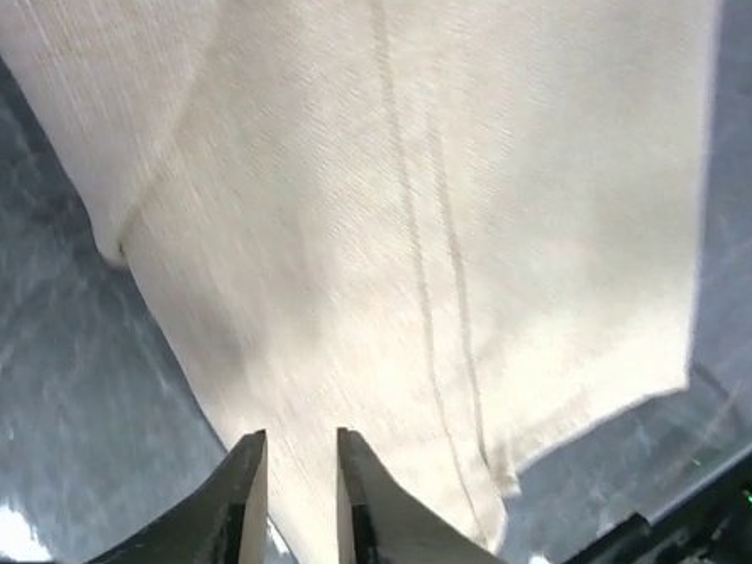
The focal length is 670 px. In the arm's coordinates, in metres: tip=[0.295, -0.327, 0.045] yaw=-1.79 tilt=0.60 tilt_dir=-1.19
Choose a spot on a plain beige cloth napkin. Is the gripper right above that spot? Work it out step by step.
Plain beige cloth napkin: pixel (393, 183)
Going straight down, the gripper lands at: (233, 371)
Gap right in the picture ≈ 0.048 m
Gap up in the picture ≈ 0.042 m
Picture right, in the arm's axes = (cos(yaw), sin(yaw)) = (cos(-1.79), sin(-1.79)) = (-0.217, -0.976)
Picture up, in the arm's axes = (-sin(yaw), cos(yaw)) = (0.976, -0.217)
Move = gap right * picture right + gap up * picture up = 0.048 * (-0.217, -0.976) + 0.042 * (0.976, -0.217) = (0.031, -0.056) m
Target = tip + move = (0.295, -0.327) + (0.031, -0.056) = (0.326, -0.383) m
Length of the move = sqrt(0.031^2 + (-0.056)^2) = 0.064 m
Lined up (within 0.02 m)? 0.064 >= 0.02, so no
